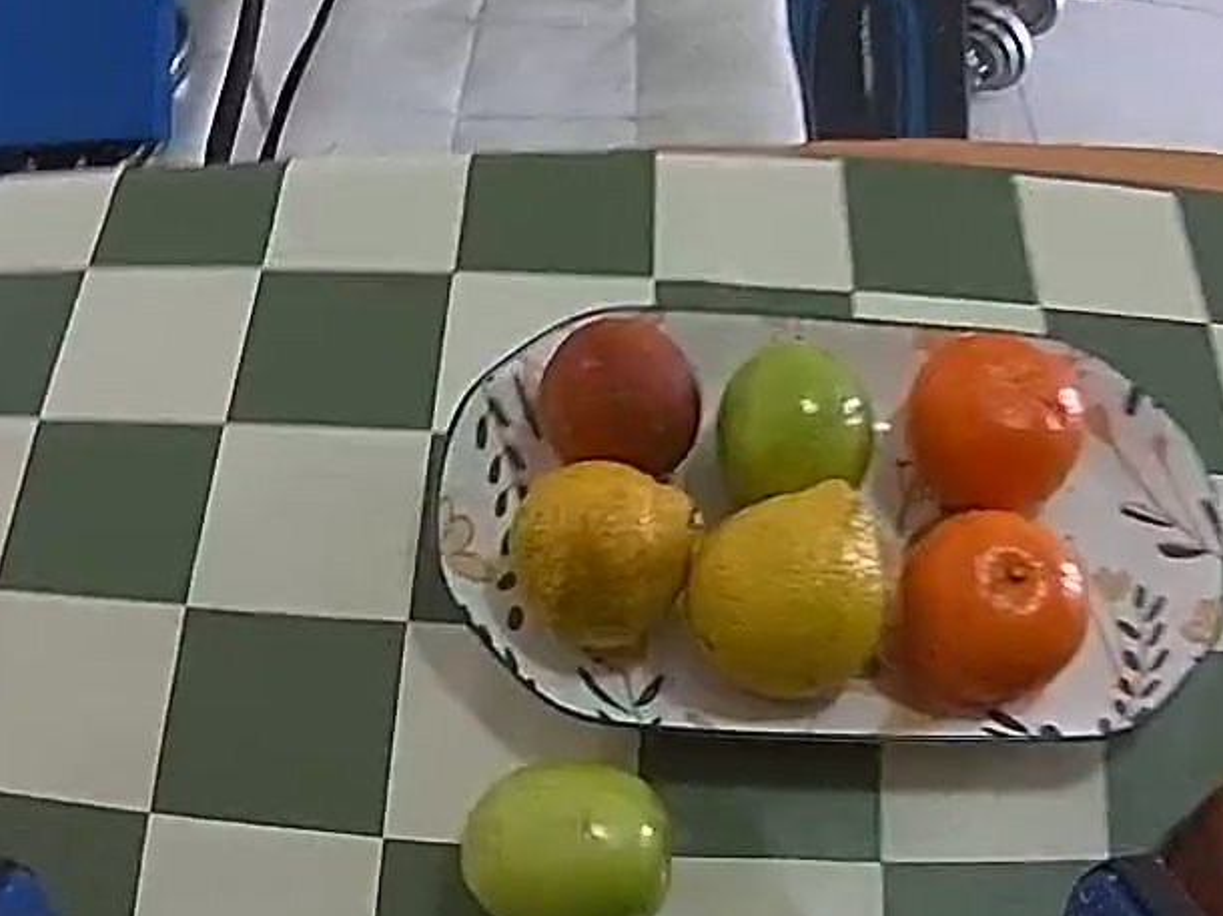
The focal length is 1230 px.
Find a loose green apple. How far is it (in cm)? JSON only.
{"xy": [566, 850], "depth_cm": 33.0}
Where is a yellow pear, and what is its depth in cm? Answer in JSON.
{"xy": [790, 590], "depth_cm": 35.1}
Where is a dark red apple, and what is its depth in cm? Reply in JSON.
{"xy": [620, 389], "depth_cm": 39.3}
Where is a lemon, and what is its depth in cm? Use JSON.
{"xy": [600, 554], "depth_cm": 36.2}
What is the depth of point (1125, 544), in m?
0.413
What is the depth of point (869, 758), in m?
0.391
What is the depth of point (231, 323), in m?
0.481
